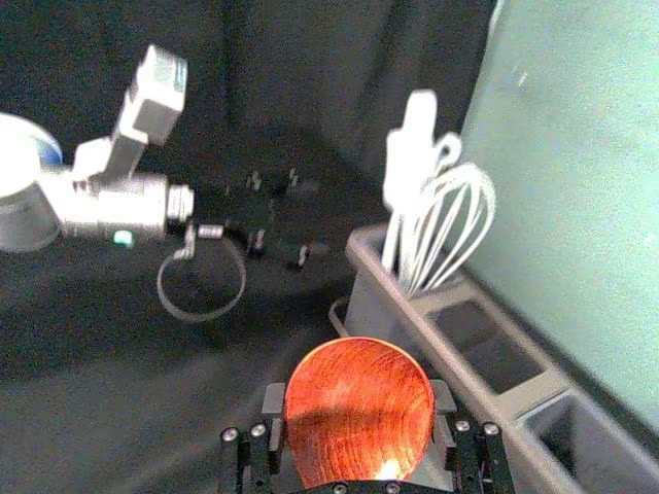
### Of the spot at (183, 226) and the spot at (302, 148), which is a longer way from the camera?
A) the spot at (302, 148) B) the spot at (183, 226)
A

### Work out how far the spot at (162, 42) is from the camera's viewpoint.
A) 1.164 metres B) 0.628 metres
B

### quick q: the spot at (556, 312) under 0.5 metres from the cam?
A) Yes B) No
B

